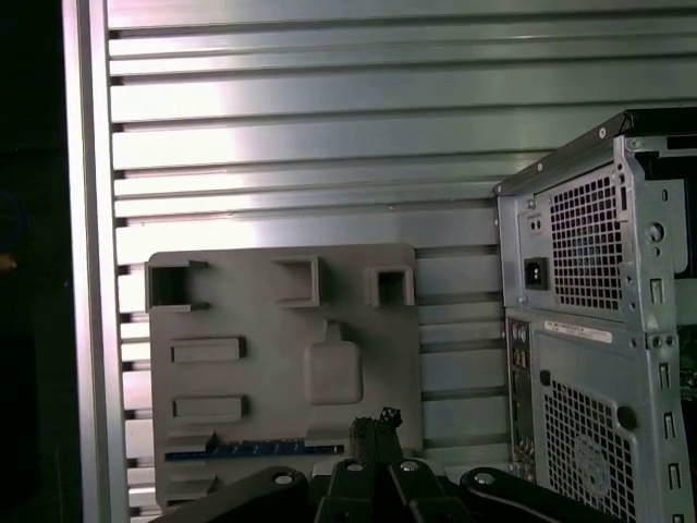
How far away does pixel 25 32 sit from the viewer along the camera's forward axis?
1.13m

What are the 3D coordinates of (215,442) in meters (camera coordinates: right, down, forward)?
(-0.105, 0.140, 0.343)

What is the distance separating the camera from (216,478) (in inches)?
13.56

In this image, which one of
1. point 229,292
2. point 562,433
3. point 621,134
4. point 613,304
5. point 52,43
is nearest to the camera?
point 621,134

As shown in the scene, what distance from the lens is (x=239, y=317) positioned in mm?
350

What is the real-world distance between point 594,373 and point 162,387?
1.012 feet

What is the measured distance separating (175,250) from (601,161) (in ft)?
1.02

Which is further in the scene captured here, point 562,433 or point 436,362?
point 436,362

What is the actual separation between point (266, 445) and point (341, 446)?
59 mm

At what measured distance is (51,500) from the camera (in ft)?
3.64

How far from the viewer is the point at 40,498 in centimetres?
111.1

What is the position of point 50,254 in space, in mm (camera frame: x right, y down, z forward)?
(-796, -35, 1147)

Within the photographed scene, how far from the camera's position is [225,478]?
346 millimetres

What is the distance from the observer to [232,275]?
1.150ft

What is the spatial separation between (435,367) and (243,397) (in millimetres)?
159

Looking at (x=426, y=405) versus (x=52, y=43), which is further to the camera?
(x=52, y=43)

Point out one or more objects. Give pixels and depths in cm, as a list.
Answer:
- raised post (332, 371): 21.3 cm

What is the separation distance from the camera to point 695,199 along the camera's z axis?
196 mm
